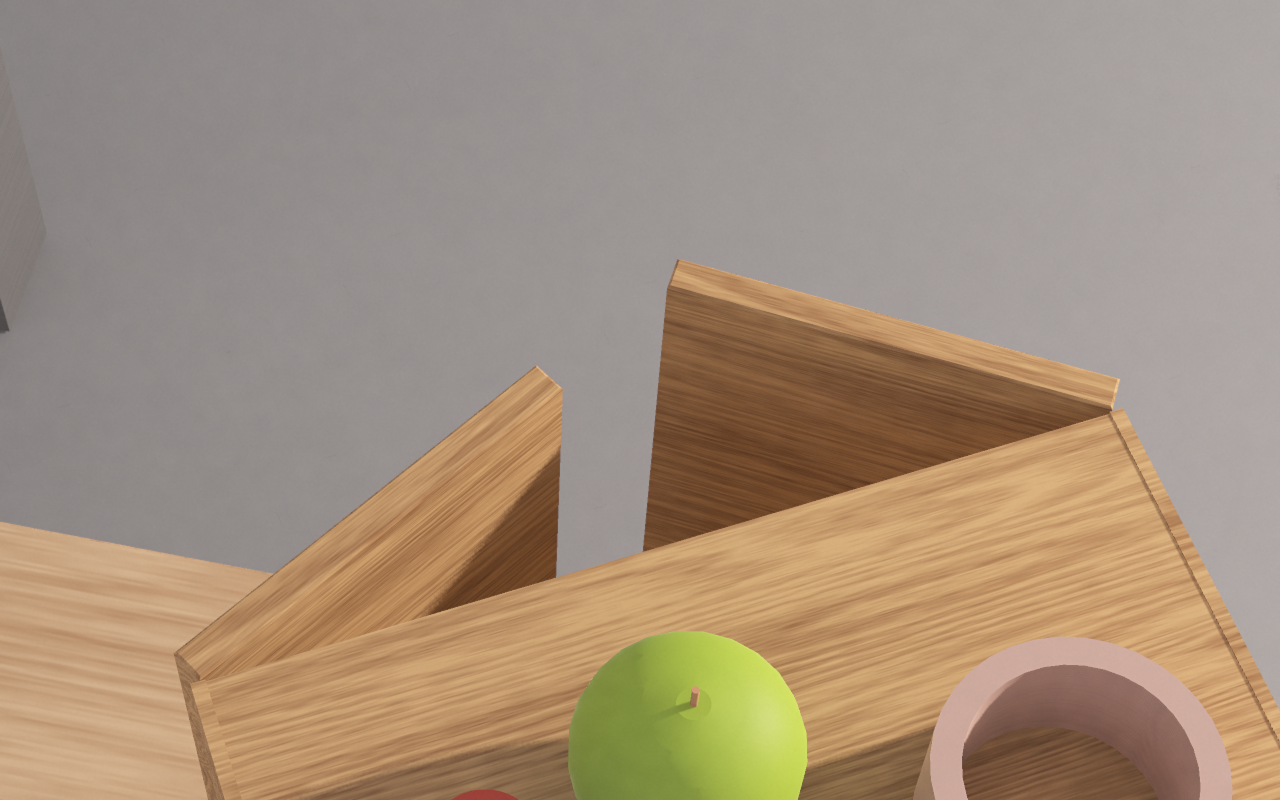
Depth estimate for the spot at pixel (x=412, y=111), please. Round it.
248 cm.
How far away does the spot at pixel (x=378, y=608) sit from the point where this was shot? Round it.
99 cm.
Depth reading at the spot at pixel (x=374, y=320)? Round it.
236 cm.
